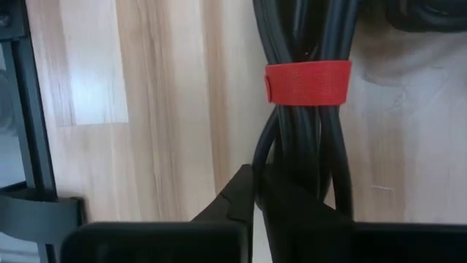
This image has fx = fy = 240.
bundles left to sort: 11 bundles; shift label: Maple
Prompt: What is the real-world size of the red strap at (308,82) at its longest?
Response: about 1.1 inches

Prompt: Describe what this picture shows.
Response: A bundle of black cables held by a red strap lies on a light wood-grain surface, with dark gripper parts at the bottom edge.

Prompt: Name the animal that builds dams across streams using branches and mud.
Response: The beaver

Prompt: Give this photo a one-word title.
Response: Cables

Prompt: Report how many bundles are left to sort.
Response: There are 11 bundles left to sort.

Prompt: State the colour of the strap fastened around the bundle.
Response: The strap is red.

Prompt: For my lab report, what is the width of the red strap at (308,82)?
Response: about 0.6 inches

